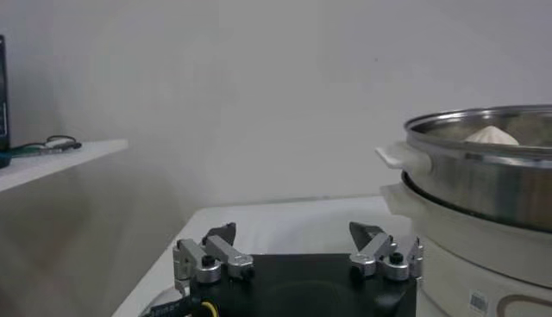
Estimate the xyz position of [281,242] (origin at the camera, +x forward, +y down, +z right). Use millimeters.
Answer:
(547, 157, 6)

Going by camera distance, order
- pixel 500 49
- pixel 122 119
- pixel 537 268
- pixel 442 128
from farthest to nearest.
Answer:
pixel 122 119 → pixel 500 49 → pixel 442 128 → pixel 537 268

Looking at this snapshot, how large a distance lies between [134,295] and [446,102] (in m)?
0.73

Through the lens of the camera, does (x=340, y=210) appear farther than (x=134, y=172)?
No

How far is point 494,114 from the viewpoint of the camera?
0.44m

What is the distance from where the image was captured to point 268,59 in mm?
642

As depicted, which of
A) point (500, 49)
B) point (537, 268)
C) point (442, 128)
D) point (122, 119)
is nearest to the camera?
point (537, 268)

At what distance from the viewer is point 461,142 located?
26.7 centimetres

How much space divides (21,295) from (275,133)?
3.141 feet

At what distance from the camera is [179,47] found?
64.9 cm

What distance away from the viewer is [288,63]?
2.106 ft

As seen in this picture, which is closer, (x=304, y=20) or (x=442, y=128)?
(x=442, y=128)

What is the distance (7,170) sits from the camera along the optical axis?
426mm

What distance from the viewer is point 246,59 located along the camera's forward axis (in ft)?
2.12

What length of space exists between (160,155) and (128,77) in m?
0.20

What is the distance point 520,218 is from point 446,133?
0.733ft

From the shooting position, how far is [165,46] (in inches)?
25.64

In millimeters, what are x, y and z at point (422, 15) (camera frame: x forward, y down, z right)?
(595, -310, 304)

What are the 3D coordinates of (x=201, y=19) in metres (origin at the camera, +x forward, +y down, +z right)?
(0.629, -0.317, -0.173)

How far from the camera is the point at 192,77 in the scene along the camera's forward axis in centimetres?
66.5

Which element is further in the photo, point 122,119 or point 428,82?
point 122,119

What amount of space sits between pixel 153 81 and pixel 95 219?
0.43 metres

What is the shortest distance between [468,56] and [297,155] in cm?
43.5
